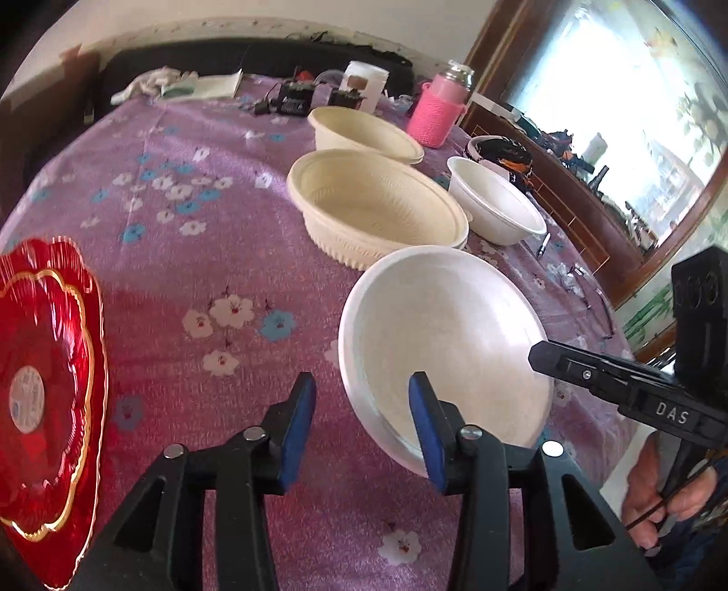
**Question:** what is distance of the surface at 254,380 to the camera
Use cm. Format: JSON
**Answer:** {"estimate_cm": 13.8}

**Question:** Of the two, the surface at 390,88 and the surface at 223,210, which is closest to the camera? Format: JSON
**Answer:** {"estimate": "surface at 223,210"}

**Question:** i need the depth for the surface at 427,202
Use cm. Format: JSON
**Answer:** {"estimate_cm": 24.4}

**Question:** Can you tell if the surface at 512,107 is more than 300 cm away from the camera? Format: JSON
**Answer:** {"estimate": false}

